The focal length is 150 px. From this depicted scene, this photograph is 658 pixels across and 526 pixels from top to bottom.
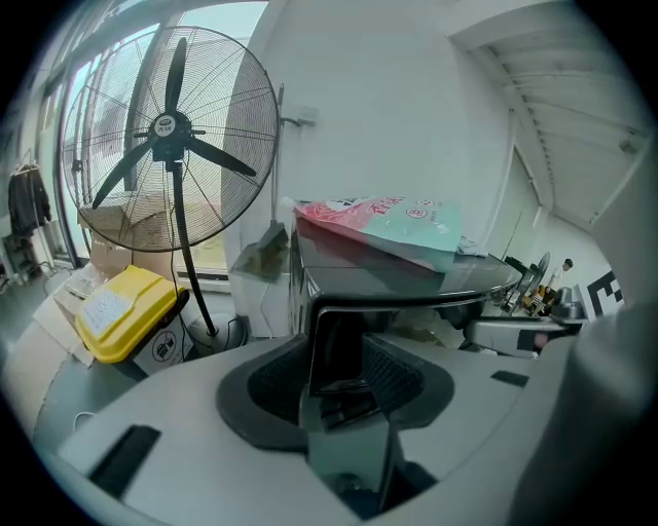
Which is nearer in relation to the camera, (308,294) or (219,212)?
(308,294)

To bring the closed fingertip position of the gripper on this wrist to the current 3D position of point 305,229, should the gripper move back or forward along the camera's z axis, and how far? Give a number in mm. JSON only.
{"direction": "forward", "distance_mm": 102}

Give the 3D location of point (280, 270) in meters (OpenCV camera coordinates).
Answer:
(-0.231, 0.045, 0.692)

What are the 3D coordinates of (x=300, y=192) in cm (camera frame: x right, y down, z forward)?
(-14.6, -33.8, 72.2)

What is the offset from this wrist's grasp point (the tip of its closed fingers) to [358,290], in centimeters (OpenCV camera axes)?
(1.1, -3.3, -0.4)

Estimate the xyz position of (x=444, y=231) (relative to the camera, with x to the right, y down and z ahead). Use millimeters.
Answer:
(112, -29, 131)

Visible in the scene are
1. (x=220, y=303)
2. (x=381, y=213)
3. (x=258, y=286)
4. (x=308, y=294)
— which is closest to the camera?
(x=308, y=294)

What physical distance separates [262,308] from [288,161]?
0.740 m

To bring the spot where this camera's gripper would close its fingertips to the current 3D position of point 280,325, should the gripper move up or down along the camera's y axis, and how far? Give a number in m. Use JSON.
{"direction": "down", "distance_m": 0.321}

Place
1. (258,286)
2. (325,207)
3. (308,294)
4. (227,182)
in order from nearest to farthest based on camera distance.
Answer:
(308,294) < (325,207) < (227,182) < (258,286)

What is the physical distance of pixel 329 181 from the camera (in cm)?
72.7

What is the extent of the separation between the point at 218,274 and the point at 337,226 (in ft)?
4.297

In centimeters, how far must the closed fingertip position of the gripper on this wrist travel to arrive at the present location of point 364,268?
5.6

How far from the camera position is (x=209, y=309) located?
940mm

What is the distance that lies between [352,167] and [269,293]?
75.1cm

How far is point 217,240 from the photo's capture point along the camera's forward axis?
153.3 cm

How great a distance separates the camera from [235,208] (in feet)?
1.702

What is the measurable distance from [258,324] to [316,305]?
0.885 metres

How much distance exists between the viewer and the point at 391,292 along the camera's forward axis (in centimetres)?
10.9

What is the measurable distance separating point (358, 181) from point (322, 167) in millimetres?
202

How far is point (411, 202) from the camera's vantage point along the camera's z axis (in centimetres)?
17.5

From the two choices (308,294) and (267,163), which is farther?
(267,163)

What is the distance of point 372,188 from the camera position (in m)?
0.795

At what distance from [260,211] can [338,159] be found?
45.5 cm

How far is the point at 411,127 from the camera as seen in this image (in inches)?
25.98

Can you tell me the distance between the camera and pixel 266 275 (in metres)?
0.630

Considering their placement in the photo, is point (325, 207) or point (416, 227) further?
point (325, 207)
